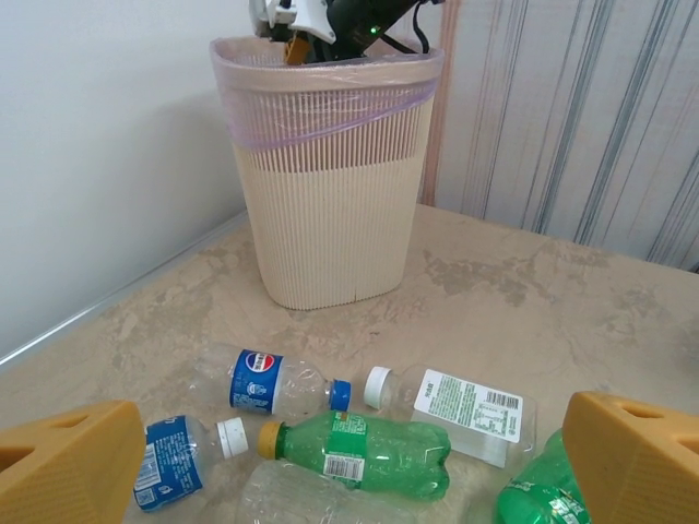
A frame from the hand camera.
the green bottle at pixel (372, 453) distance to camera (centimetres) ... 33.5
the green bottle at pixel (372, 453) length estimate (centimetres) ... 15.4
